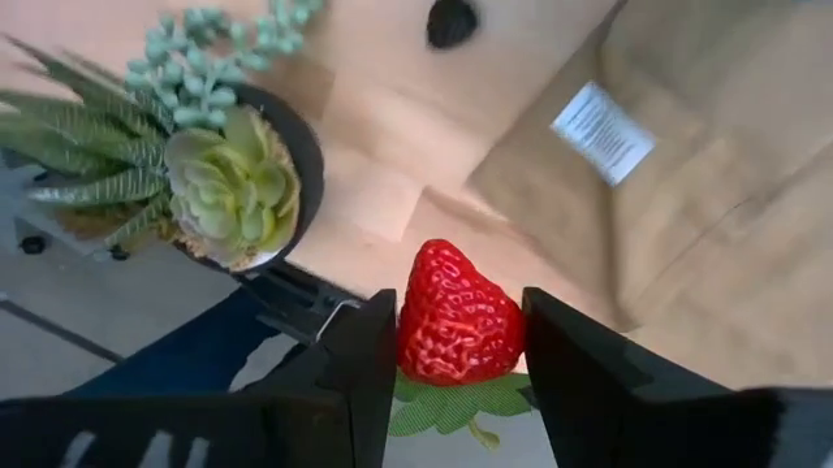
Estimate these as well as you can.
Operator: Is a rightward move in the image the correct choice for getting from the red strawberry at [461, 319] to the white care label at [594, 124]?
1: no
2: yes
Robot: 2
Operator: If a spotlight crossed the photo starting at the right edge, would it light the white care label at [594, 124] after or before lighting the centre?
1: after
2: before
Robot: 2
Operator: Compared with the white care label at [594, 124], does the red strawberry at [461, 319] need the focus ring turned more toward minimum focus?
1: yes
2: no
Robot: 1
